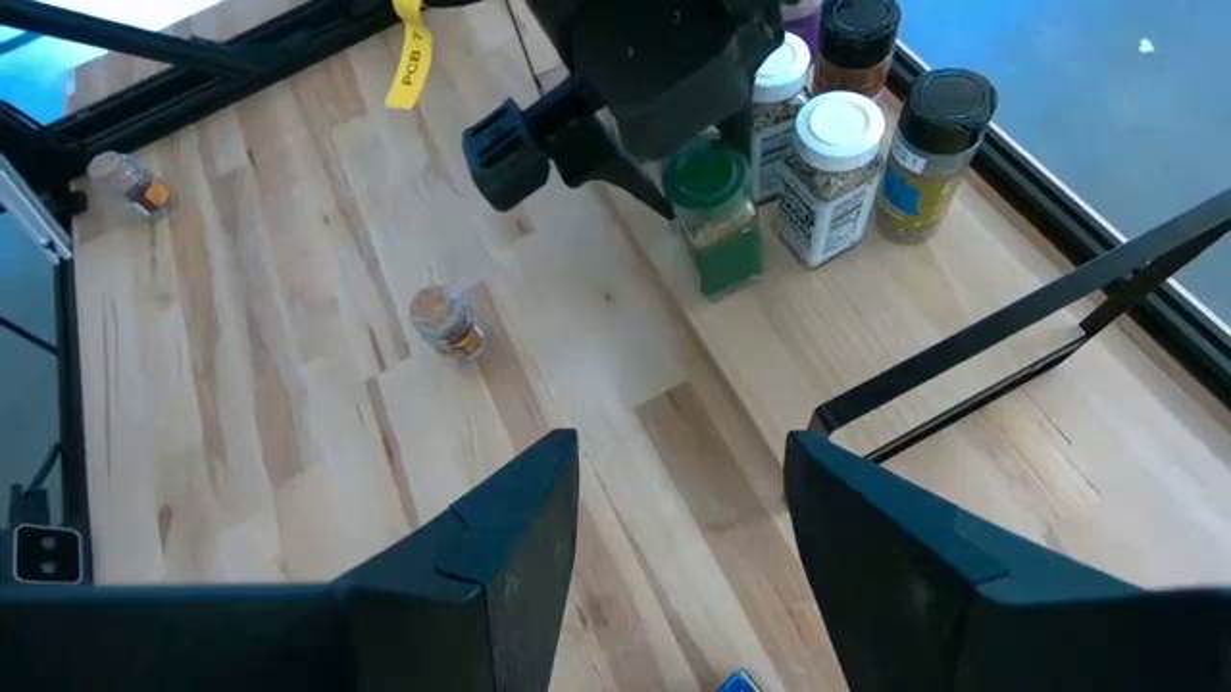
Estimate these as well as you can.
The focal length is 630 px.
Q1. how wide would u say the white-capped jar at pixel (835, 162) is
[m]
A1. About 0.054 meters.

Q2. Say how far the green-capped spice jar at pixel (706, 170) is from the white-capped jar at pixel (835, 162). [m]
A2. Best guess: 0.067 meters.

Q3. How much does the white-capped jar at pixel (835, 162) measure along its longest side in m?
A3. It's about 0.107 meters long.

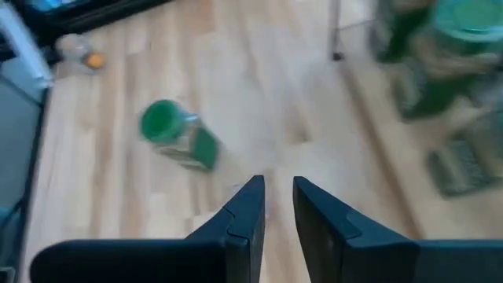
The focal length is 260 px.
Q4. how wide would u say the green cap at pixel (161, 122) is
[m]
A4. About 0.043 meters.

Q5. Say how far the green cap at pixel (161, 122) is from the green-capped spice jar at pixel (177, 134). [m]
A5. Best guess: 0.019 meters.

